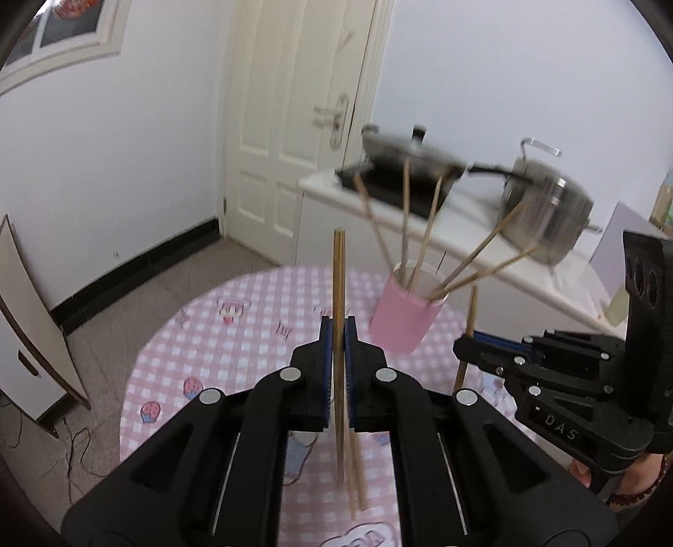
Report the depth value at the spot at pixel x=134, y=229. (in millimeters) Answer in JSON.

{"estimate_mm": 1157}

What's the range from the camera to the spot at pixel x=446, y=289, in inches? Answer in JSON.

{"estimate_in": 12.2}

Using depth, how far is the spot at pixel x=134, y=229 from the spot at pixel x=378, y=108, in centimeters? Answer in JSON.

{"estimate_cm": 142.6}

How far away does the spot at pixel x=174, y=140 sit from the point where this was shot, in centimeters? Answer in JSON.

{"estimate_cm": 115.2}

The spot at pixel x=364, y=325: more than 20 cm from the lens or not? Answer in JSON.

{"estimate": true}

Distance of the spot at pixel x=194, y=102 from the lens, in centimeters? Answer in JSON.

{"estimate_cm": 112.9}

